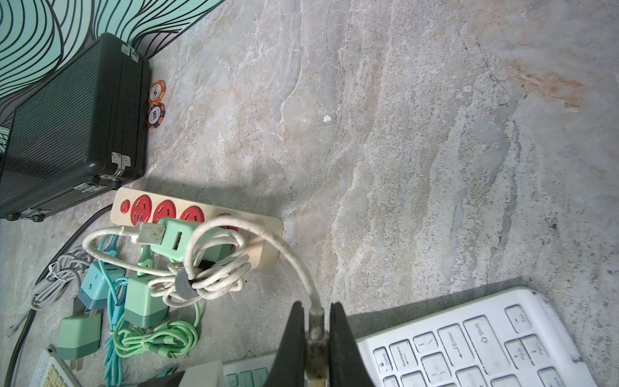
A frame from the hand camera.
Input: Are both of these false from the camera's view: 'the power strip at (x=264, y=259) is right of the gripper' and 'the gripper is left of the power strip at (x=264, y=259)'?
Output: yes
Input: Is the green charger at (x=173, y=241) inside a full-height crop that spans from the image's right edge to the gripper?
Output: no
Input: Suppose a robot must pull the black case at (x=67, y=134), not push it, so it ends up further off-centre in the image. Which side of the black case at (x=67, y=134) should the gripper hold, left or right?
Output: left
